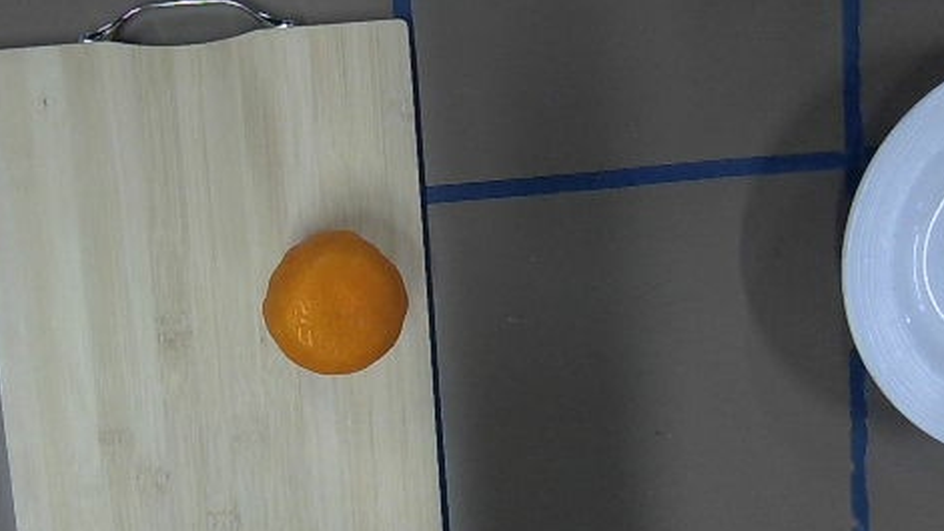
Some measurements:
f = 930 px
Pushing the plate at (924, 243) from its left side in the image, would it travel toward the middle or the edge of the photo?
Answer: the edge
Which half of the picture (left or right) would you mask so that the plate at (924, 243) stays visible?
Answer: left
